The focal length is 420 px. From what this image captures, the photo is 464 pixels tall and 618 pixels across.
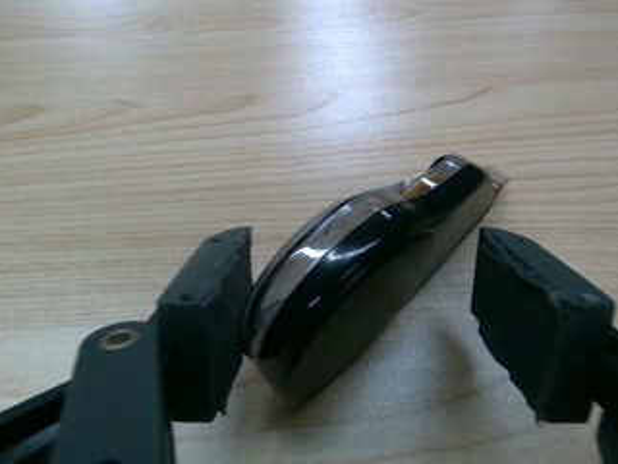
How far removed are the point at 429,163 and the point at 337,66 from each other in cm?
6.6

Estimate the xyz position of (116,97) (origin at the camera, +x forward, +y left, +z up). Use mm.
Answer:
(174, 78, 55)

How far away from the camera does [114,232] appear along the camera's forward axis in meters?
0.14

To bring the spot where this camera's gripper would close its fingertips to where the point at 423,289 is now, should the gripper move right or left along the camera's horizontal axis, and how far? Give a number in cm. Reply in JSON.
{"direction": "right", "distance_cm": 1.9}

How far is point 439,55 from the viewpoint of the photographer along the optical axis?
185 mm

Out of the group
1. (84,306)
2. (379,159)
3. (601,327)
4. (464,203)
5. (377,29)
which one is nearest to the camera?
(601,327)

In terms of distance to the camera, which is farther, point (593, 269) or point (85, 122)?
point (85, 122)

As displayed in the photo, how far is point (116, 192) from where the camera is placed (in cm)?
14.6

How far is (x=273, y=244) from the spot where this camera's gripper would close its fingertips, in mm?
33

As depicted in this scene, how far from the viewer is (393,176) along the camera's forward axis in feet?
0.48

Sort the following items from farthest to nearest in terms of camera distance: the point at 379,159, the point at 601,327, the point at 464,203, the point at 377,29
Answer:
the point at 377,29 > the point at 379,159 > the point at 464,203 > the point at 601,327

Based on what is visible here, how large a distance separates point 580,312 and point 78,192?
149mm

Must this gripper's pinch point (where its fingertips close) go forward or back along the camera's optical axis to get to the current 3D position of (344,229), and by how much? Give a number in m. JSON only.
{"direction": "back", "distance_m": 0.035}

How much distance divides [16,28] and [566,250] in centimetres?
25.5

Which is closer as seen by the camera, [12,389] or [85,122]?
[12,389]

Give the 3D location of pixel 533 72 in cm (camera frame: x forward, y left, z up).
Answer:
(17.7, -9.8, 6.9)

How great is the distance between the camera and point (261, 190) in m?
0.14

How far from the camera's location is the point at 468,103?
0.17m

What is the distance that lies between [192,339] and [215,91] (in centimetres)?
13.2

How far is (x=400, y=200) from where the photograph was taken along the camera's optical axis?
8.0cm

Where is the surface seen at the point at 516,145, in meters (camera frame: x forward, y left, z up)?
(0.153, -0.078, 0.032)

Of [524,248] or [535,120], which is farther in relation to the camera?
[535,120]

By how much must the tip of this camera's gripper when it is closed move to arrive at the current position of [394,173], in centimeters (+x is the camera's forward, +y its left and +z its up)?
(3.5, -1.6, 2.7)

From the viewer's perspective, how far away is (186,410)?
71 millimetres

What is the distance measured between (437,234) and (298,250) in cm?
2.9

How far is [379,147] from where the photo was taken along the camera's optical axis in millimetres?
154

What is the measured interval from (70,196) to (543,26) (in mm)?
219
